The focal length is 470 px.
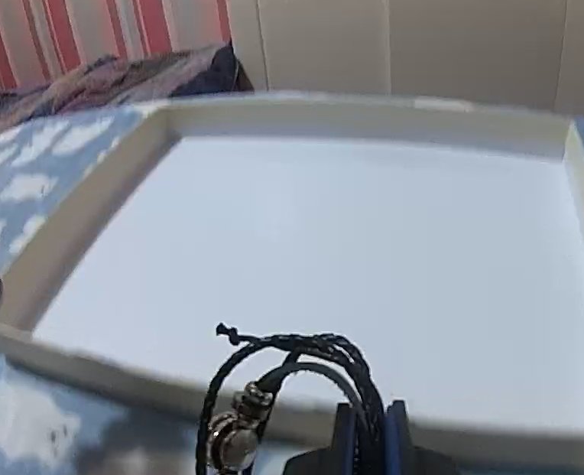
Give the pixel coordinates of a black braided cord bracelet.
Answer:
[283,379]

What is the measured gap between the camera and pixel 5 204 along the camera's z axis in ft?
1.259

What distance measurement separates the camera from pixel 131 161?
14.15 inches

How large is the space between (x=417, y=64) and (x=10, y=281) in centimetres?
102.3

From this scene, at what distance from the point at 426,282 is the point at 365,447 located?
0.148 metres

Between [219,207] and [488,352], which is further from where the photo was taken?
[219,207]

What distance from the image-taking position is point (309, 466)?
0.295 ft

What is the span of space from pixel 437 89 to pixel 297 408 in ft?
3.490

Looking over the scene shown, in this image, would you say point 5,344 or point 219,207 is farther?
point 219,207

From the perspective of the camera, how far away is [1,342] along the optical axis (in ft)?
0.725

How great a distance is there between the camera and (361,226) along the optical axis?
279mm

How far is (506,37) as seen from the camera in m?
0.929

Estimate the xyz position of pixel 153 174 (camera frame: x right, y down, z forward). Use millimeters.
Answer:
(-112, -51, 365)

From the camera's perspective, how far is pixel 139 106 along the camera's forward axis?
1.606 feet

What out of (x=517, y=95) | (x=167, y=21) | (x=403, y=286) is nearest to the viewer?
(x=403, y=286)

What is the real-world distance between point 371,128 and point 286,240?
128 millimetres

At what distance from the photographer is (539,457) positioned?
145mm

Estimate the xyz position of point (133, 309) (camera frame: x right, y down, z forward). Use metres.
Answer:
(-0.091, 0.038, 0.254)
